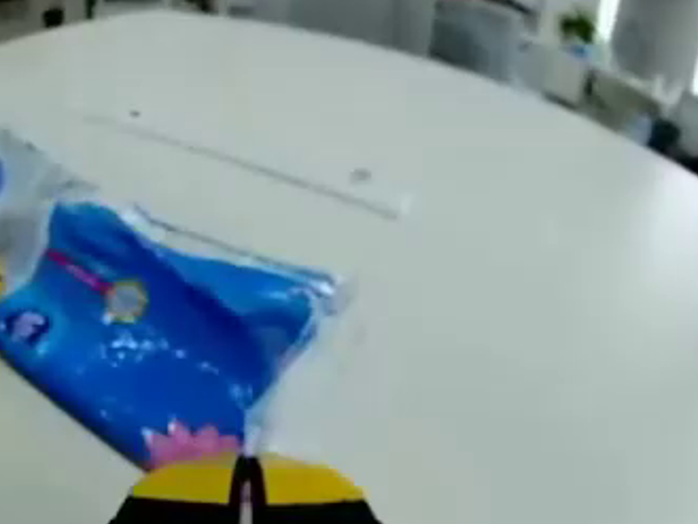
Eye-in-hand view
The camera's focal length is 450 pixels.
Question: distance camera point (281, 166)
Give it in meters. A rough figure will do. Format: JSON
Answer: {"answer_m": 0.30}

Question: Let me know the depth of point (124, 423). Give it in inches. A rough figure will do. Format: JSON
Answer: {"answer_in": 5}

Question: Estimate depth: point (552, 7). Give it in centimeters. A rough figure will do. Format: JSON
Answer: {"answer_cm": 422}

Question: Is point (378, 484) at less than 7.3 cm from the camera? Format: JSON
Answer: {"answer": false}

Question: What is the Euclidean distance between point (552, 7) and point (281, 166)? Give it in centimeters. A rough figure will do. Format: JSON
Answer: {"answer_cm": 543}

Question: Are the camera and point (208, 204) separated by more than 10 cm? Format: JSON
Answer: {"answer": true}

